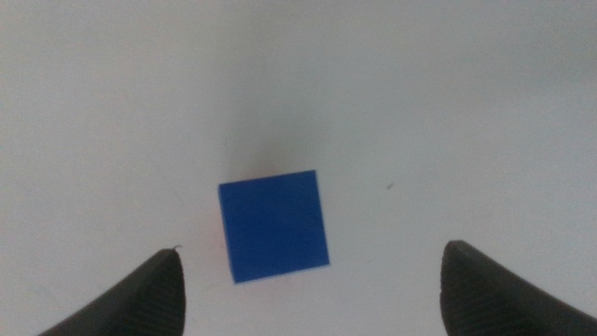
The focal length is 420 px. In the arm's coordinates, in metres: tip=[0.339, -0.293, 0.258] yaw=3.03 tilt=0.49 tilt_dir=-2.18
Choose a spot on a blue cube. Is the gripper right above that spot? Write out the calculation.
Blue cube: at (275, 225)
Spot straight below the gripper: (262, 243)
Gap right in the picture ≈ 0.007 m
Gap up in the picture ≈ 0.009 m
Picture right, in the arm's axes = (cos(yaw), sin(yaw)) = (cos(3.03), sin(3.03)) = (-0.994, 0.111)
Picture up, in the arm's axes = (-sin(yaw), cos(yaw)) = (-0.111, -0.994)
Move = gap right × picture right + gap up × picture up = 0.007 × (-0.994, 0.111) + 0.009 × (-0.111, -0.994) = (-0.008, -0.008) m
New position = tip + move = (0.339, -0.293) + (-0.008, -0.008) = (0.331, -0.301) m
Distance to move = √((-0.008)² + (-0.008)²) = 0.011 m
Lined up (within 0.02 m)? 0.011 < 0.02, so yes
